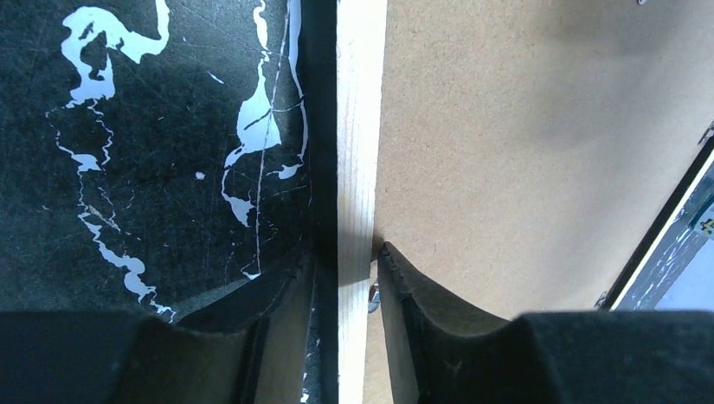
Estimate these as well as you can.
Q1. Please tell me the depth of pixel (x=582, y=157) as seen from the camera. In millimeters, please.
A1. 200 millimeters

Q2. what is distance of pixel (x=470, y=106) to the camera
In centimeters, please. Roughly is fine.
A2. 14 centimeters

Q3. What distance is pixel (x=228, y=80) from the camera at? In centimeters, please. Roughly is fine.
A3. 10 centimeters

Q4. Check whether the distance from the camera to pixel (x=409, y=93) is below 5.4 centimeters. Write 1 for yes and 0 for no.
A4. 0

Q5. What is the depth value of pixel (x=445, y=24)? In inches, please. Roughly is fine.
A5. 4 inches

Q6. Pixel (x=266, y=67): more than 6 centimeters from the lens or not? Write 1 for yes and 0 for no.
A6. 1

